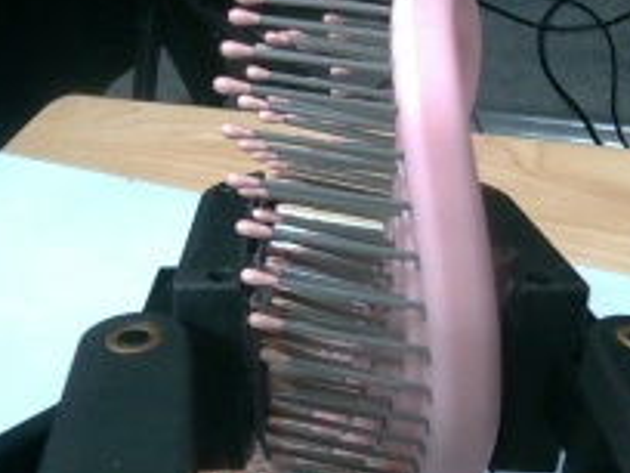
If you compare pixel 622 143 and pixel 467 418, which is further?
pixel 622 143

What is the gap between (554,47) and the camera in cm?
140.7

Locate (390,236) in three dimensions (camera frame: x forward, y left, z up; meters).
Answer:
(0.082, -0.009, 0.000)

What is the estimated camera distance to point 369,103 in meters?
0.084

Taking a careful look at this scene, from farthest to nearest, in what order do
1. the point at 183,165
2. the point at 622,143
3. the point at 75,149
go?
the point at 622,143
the point at 75,149
the point at 183,165

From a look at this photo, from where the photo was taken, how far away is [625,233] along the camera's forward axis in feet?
1.052

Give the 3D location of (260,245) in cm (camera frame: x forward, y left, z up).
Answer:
(8.4, 0.7, -0.1)

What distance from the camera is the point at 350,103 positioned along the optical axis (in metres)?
0.085

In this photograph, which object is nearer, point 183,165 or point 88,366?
point 88,366

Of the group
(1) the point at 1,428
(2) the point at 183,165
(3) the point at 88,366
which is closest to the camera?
(3) the point at 88,366

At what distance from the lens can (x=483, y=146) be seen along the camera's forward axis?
0.395 meters

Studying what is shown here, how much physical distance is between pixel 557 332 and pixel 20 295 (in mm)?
384

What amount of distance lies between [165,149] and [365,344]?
17.10 inches

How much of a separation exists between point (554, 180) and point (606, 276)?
8.1 centimetres

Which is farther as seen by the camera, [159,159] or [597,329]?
[159,159]

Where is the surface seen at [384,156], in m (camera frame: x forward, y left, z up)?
(0.082, -0.008, 0.010)

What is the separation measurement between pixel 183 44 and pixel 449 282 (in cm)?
153.7

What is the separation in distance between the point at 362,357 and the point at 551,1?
162.0 centimetres

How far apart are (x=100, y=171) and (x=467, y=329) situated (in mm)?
464

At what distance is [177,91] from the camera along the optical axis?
163.6 cm

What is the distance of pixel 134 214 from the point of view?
42.0 centimetres

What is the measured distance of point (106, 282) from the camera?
0.385 m

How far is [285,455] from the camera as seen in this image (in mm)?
87
